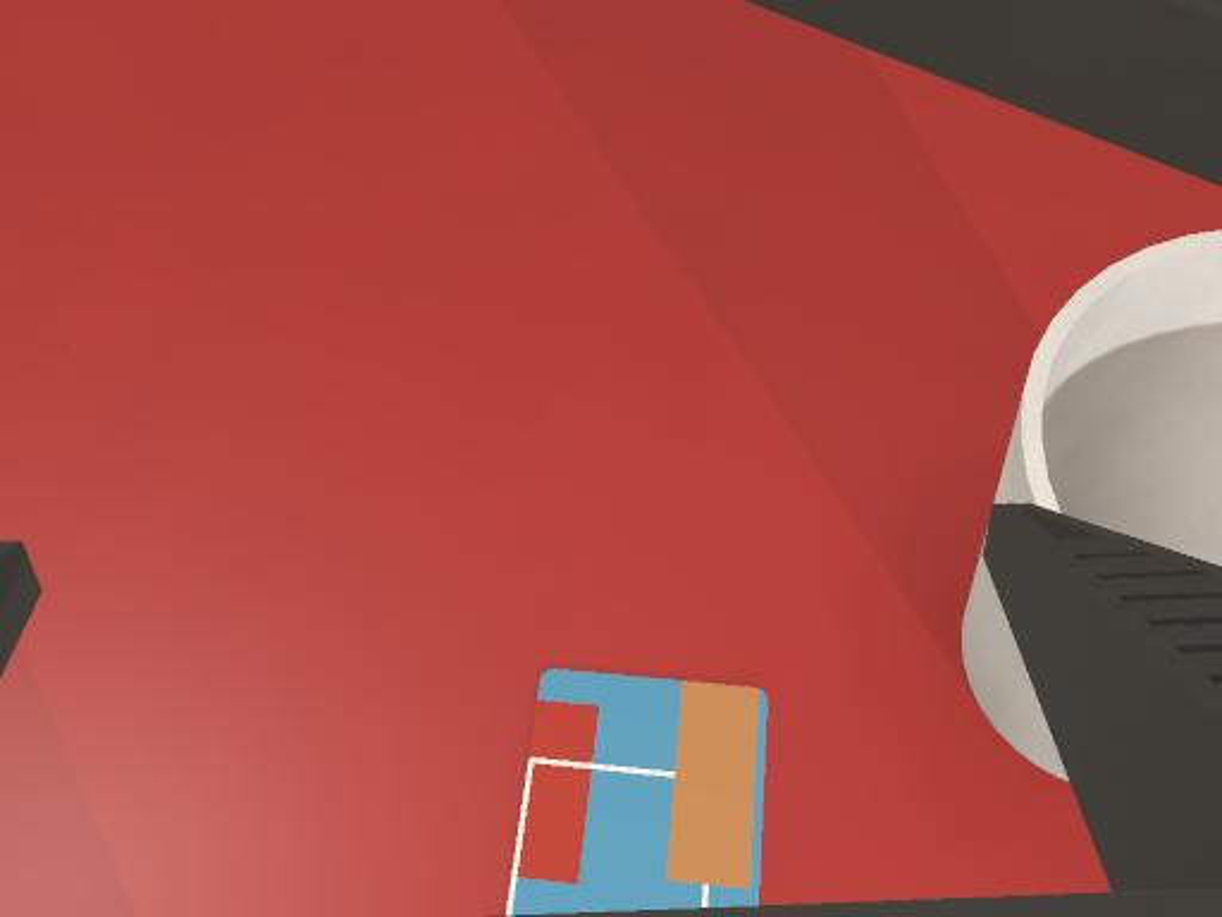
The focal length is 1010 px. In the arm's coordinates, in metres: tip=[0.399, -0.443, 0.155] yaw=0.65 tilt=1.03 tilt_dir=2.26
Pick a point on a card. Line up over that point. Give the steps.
Card: at (640, 796)
Spot straight below the gripper: (614, 796)
Offset right in the image ≈ 0.005 m
Offset up in the image ≈ 0.000 m
Image right, in the arm's axes = (cos(yaw), sin(yaw)) = (cos(0.65), sin(0.65)) = (0.796, 0.605)
Image up, in the arm's axes = (-sin(yaw), cos(yaw)) = (-0.605, 0.796)
Move = offset right · image right + offset up · image up = 0.005 · (0.796, 0.605) + 0.000 · (-0.605, 0.796) = (0.004, 0.003) m
Goal = tip + move = (0.399, -0.443) + (0.004, 0.003) = (0.403, -0.440) m
Length of the move = √(0.004² + 0.003²) = 0.005 m
Lined up already (within 0.02 m)? 0.005 < 0.02, so yes
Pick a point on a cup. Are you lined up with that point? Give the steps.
Cup: at (1111, 445)
Spot straight below the gripper: (614, 796)
Offset right in the image ≈ 0.110 m
Offset up in the image ≈ 0.060 m
Image right, in the arm's axes = (cos(yaw), sin(yaw)) = (cos(0.65), sin(0.65)) = (0.796, 0.605)
Image up, in the arm's axes = (-sin(yaw), cos(yaw)) = (-0.605, 0.796)
Move = offset right · image right + offset up · image up = 0.110 · (0.796, 0.605) + 0.060 · (-0.605, 0.796) = (0.051, 0.114) m
Goal = tip + move = (0.399, -0.443) + (0.051, 0.114) = (0.450, -0.329) m
Length of the move = √(0.051² + 0.114²) = 0.125 m
Lined up (within 0.02 m)? 0.125 ≥ 0.02, so no
